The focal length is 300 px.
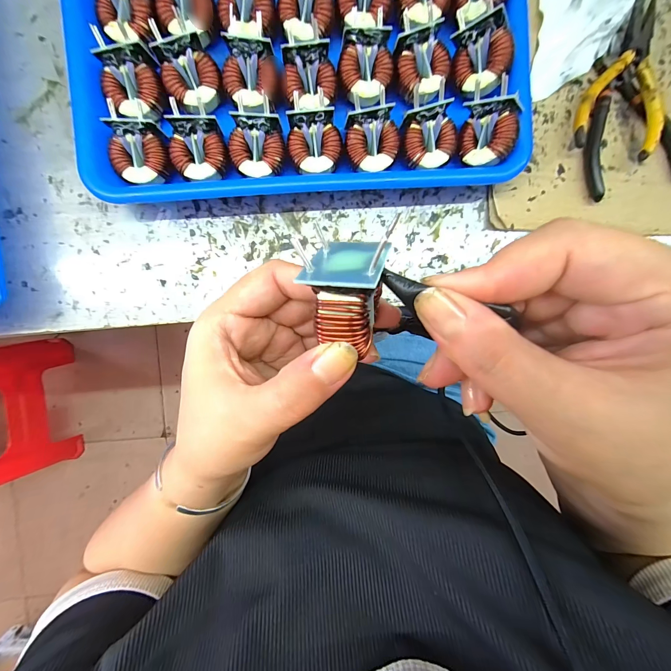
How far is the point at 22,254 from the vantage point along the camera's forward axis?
24.7 cm

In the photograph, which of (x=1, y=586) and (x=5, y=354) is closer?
(x=5, y=354)

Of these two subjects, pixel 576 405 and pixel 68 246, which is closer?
pixel 576 405

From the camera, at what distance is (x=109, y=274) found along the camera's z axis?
0.249 m

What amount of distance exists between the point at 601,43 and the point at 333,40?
0.679ft

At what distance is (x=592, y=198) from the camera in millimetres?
251

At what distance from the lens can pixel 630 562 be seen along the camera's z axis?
0.646ft

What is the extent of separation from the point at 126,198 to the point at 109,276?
0.068m

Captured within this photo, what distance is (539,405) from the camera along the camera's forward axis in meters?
0.094

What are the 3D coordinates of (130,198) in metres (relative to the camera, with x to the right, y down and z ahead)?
(-0.149, -0.100, 0.222)

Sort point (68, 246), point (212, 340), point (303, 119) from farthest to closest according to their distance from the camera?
point (68, 246), point (303, 119), point (212, 340)

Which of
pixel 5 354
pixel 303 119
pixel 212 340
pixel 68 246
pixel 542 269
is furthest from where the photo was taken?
pixel 5 354

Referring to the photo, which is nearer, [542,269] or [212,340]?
[542,269]

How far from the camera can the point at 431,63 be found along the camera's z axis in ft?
0.750

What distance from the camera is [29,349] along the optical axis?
0.890m

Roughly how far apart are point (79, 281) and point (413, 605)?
1.051ft

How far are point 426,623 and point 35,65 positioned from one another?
18.22 inches

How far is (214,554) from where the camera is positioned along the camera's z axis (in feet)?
0.577

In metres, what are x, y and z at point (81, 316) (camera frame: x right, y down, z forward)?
(-0.209, -0.016, 0.250)

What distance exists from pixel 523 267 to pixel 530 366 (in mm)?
30

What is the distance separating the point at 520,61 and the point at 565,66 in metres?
0.050

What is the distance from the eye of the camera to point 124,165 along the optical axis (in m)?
0.226

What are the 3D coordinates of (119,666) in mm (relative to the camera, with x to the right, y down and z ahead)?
(-102, 156, 143)
